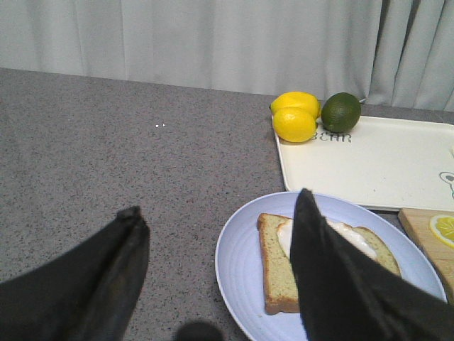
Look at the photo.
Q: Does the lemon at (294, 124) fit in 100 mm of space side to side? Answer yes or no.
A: Yes
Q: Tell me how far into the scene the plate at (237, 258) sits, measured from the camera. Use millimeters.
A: 372 mm
